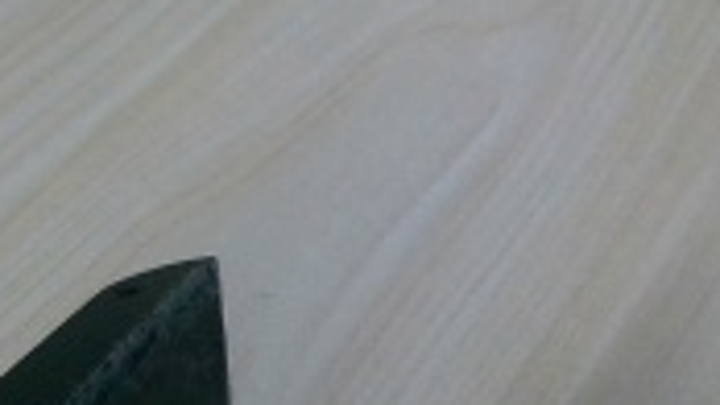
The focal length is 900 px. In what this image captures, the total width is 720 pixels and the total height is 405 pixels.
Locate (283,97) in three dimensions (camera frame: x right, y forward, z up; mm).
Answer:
(-15, 188, 21)

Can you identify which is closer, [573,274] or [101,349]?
[101,349]

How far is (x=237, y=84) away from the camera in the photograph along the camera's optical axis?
0.190 meters

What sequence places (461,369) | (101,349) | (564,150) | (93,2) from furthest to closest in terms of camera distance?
(93,2) → (564,150) → (461,369) → (101,349)

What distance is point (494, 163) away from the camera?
0.582 ft

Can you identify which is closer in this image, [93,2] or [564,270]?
[564,270]

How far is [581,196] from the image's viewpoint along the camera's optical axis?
0.566ft

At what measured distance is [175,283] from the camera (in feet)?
0.287

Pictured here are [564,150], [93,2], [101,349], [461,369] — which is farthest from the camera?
[93,2]

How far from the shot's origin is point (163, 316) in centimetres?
8.4

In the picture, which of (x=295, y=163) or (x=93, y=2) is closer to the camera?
(x=295, y=163)

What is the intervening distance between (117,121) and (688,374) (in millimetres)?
120

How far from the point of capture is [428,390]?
155 mm

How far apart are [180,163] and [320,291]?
3.9 cm

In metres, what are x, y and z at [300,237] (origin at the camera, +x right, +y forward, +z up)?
(-0.010, 0.171, -0.007)

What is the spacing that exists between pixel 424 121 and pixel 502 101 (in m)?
0.017

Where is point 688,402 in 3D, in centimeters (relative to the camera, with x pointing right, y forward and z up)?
(5.8, 15.0, -3.6)

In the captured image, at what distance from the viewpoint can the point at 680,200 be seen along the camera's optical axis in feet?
0.560

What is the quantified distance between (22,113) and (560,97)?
0.353 feet

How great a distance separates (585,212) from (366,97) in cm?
5.1

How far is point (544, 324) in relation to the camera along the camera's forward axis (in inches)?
6.29

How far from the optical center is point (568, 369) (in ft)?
0.509
